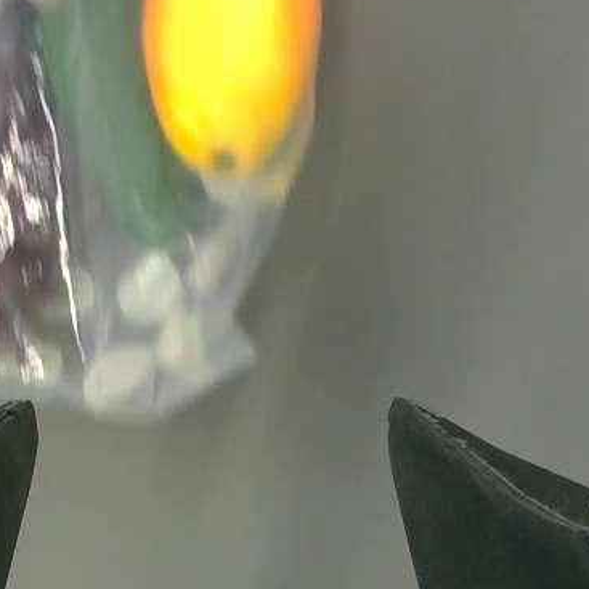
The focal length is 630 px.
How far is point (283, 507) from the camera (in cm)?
23.1
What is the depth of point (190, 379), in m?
0.25
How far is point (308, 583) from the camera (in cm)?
22.7
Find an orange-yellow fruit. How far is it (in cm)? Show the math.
Position in the image: (231, 13)
Endpoints: (145, 61), (315, 61)
Apparent size = 315 − 145 = 170 px
Real size ≈ 5.4 cm
Depth = focal length × real size / apparent size = 630 × 5.4 / 170 = 20.0 cm
